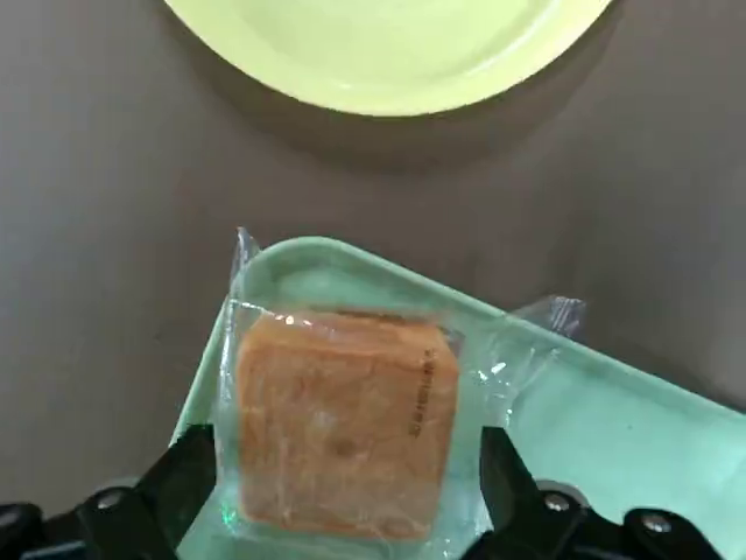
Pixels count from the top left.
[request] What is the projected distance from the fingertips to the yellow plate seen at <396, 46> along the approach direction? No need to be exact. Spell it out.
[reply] Two centimetres
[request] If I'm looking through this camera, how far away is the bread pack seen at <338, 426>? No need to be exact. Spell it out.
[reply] Fifteen centimetres
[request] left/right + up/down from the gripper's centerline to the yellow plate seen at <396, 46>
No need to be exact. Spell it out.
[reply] Two centimetres right; fourteen centimetres up
